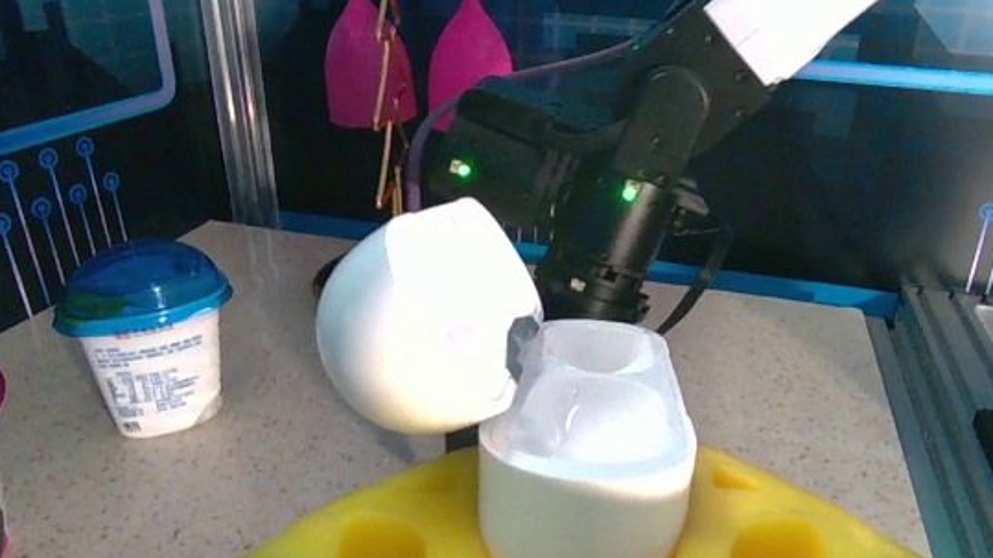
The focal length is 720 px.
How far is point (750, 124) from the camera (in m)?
0.696
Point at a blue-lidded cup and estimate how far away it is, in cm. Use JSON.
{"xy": [142, 302], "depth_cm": 43.3}
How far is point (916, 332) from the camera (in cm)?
64.3
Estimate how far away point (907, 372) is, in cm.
59.6
